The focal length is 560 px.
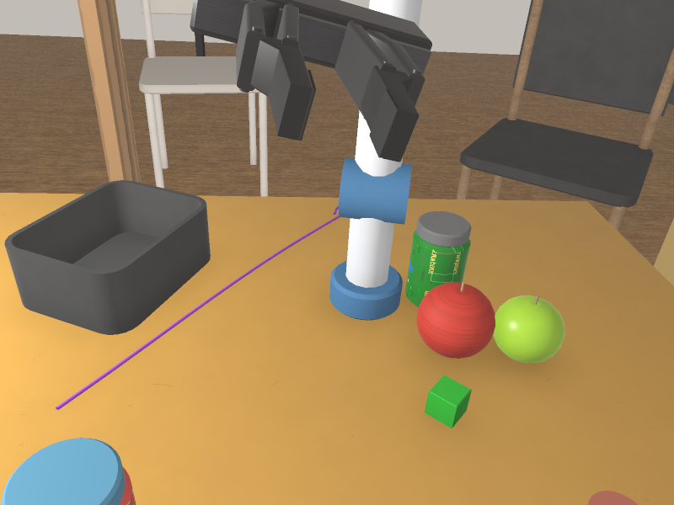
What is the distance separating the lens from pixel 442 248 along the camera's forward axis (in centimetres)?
59.5

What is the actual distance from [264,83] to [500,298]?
0.502 meters

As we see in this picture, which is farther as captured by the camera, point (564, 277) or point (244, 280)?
point (564, 277)

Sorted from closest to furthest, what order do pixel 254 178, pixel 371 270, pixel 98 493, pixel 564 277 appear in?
1. pixel 98 493
2. pixel 371 270
3. pixel 564 277
4. pixel 254 178

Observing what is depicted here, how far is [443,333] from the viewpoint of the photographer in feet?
1.768

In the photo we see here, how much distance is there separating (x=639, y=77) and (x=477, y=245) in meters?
1.071

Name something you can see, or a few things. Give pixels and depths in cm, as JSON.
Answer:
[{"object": "jar", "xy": [437, 253], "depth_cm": 59.5}, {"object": "block", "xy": [447, 401], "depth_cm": 48.7}, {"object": "bin", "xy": [108, 244], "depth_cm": 72.1}]

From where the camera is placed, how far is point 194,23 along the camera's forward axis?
0.287m

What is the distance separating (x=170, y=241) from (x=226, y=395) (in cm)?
19.1

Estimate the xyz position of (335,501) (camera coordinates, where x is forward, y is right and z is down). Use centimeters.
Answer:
(43.0, -0.1, 19.2)

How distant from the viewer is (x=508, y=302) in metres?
0.569

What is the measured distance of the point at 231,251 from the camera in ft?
2.391

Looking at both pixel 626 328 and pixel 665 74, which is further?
pixel 665 74

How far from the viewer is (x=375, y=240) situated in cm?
58.3

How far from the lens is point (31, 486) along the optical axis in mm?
294

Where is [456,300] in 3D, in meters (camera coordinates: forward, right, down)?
(0.542, 0.116, 0.047)

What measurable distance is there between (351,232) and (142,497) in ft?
1.030

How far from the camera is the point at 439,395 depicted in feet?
1.614
